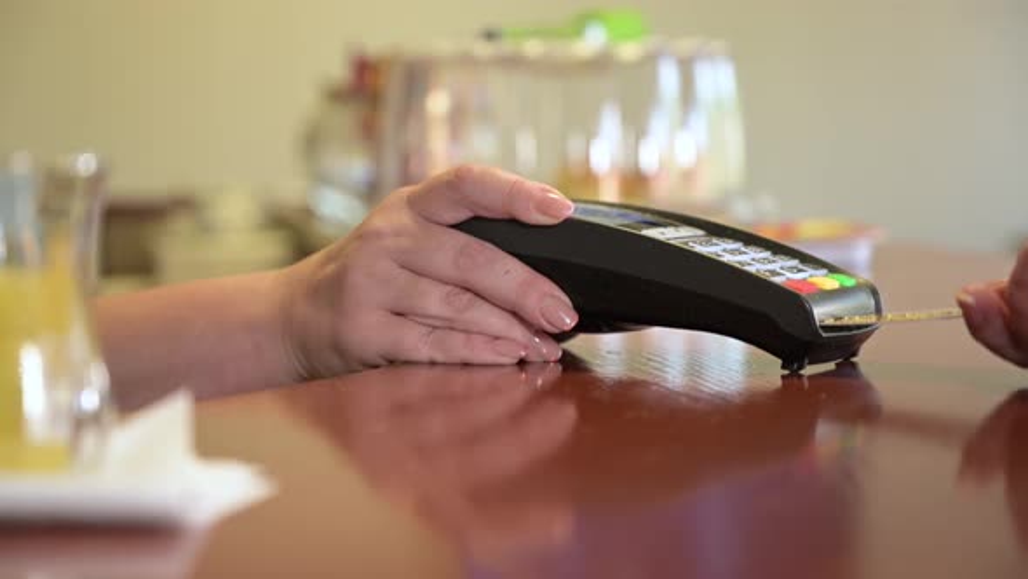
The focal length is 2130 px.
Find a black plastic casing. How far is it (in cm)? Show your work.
Location: (685, 286)
Opposite edges: (455, 227), (873, 332)
Apparent size = √((873 - 455)² + (332 - 227)²) = 431 px
True size ≈ 15.5 cm
Depth = focal length × true size / apparent size = 2130 × 15.5 / 431 = 76.6 cm
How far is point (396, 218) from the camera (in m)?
0.811
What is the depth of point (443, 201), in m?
0.794
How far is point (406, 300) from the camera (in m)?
0.803
